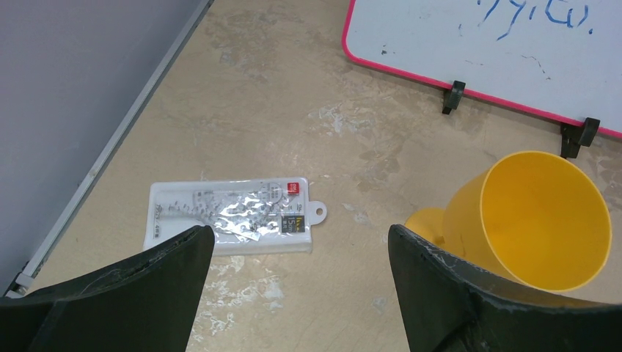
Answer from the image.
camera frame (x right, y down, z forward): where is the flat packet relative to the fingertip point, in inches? -3.3, 0.6, 7.6
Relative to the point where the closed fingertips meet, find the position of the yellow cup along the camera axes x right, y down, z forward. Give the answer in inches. 6.9, 0.2, 3.3
